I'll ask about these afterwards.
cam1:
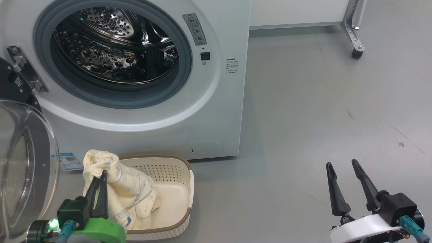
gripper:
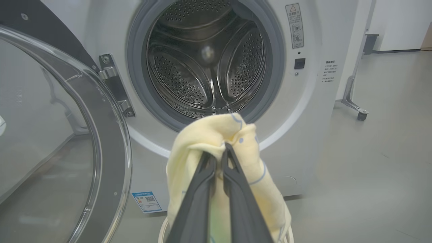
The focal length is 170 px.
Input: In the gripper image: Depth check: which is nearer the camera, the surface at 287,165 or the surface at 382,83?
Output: Weighing the surface at 287,165 against the surface at 382,83 for camera distance, the nearer is the surface at 287,165.
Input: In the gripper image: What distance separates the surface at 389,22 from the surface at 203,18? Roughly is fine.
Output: The estimated distance from the surface at 203,18 to the surface at 389,22 is 3.25 meters.
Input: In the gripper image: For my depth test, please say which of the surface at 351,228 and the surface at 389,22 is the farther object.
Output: Of the surface at 351,228 and the surface at 389,22, the one farther from the camera is the surface at 389,22.
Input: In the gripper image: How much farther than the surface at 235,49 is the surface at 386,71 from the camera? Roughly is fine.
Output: Along the optical axis, the surface at 386,71 is offset behind the surface at 235,49 by 1.36 meters.
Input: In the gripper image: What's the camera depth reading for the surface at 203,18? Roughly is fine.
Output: The scene depth at the surface at 203,18 is 0.32 meters.
